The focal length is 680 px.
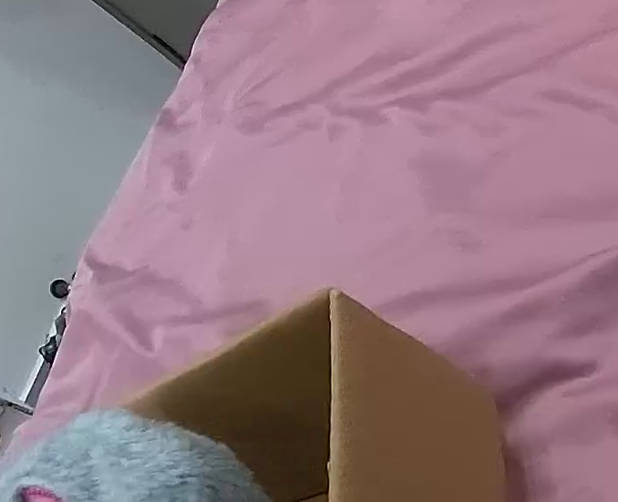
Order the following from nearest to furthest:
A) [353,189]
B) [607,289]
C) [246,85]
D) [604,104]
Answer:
[607,289], [604,104], [353,189], [246,85]

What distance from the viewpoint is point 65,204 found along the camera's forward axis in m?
1.434

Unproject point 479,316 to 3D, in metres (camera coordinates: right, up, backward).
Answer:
(0.063, -0.022, -0.244)

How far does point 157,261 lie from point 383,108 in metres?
0.183

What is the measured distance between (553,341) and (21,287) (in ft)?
4.344

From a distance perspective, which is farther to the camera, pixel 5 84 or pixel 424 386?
pixel 5 84

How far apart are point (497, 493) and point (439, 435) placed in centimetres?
3.0

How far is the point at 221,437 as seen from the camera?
0.232m

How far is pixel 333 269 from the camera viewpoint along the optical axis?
33.0 centimetres

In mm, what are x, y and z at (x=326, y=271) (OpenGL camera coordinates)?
(9, -10, -334)

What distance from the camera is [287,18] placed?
0.497 m

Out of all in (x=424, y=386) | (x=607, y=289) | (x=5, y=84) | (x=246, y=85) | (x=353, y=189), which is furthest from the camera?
(x=5, y=84)

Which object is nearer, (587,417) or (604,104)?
(587,417)

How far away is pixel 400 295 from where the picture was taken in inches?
11.34

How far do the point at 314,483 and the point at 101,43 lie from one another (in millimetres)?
1471

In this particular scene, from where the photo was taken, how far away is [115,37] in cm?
153.5

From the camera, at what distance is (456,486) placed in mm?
171

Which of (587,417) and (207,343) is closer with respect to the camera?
(587,417)

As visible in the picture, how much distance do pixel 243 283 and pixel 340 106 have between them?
119mm

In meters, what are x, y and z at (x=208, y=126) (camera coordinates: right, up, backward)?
(-0.071, 0.092, -0.491)

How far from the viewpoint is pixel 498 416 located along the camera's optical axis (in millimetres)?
225

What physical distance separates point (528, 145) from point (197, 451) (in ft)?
0.700

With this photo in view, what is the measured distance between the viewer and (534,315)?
22.9cm
